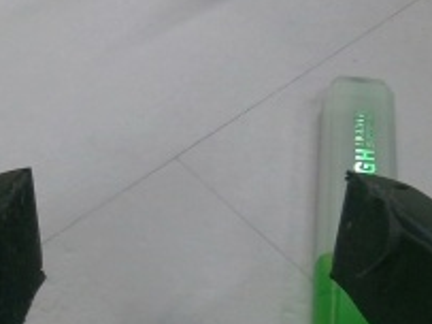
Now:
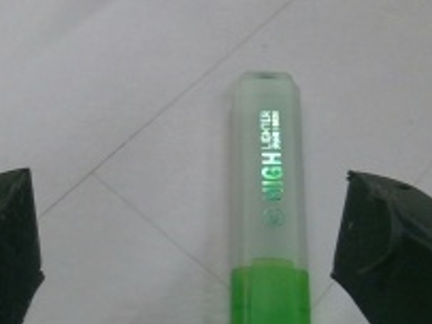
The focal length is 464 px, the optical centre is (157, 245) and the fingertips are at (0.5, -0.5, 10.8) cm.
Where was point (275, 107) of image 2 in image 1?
[369, 109]
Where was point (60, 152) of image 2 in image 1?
[143, 138]
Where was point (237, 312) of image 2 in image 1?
[321, 301]
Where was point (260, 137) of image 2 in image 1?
[353, 135]
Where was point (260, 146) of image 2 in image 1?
[353, 143]
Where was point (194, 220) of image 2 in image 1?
[277, 211]
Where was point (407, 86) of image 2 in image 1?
out of view
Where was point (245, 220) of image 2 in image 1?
[333, 212]
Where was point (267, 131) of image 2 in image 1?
[360, 130]
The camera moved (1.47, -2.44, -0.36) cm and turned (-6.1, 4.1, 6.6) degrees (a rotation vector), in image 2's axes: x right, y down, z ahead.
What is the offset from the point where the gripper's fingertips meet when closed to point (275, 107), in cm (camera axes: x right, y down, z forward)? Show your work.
In image 1: (369, 109)
Lens distortion: small
Without the rotation = (369, 109) rotated by (6.1, -4.1, -6.6) degrees = (318, 36)
Shift in y = 36 - 107 = -71 px
Pixels from centre = 36 - 245 = -209 px
Depth = (focal length · move down - pixels from centre · move ahead) / shift = (464 · (-2.44) - (-209) · (-0.36)) / (-71) = (-1132.16 - 75.24) / (-71) = -1207.4 / (-71) = 17.0 cm
Right of the camera = (x - centre x) · depth / focal length = (275 - 157) · 17.0 / 464 = 4.3 cm
Down from the camera = (y - centre y) · depth / focal length = (107 - 245) · 17.0 / 464 = -5.1 cm
Offset = (right, down, depth) - fingertips = (4.3, -5.1, 17.0) - (0.5, -0.5, 10.8) = (3.8, -4.6, 6.2) cm
Would the fingertips close on that exact spot? no
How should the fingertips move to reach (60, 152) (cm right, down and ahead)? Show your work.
In image 1: (143, 138)
Lens distortion: small
Without the rotation = (143, 138) rotated by (6.1, -4.1, -6.6) degrees = (93, 88)
Shift in y = 88 - 152 = -64 px
Pixels from centre = 88 - 245 = -157 px
Depth = (focal length · move down - pixels from centre · move ahead) / shift = (464 · (-2.44) - (-157) · (-0.36)) / (-64) = (-1132.16 - 56.52) / (-64) = -1188.68 / (-64) = 18.6 cm
Right of the camera = (x - centre x) · depth / focal length = (60 - 157) · 18.6 / 464 = -3.9 cm
Down from the camera = (y - centre y) · depth / focal length = (152 - 245) · 18.6 / 464 = -3.7 cm
Offset = (right, down, depth) - fingertips = (-3.9, -3.7, 18.6) - (0.5, -0.5, 10.8) = (-4.4, -3.2, 7.8) cm
Would the fingertips close on that exact spot? no
